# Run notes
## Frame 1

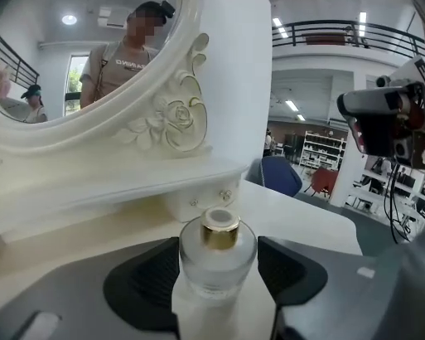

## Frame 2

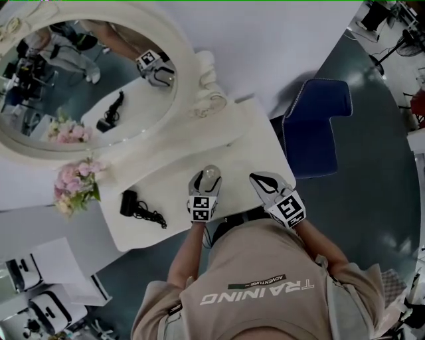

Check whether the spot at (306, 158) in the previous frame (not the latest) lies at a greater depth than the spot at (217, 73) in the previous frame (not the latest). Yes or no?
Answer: Yes.
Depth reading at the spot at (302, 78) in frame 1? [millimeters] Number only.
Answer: 2191
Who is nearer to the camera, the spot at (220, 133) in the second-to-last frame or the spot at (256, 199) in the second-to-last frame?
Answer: spot at (256, 199) in the second-to-last frame
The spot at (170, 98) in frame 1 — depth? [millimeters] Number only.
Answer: 244
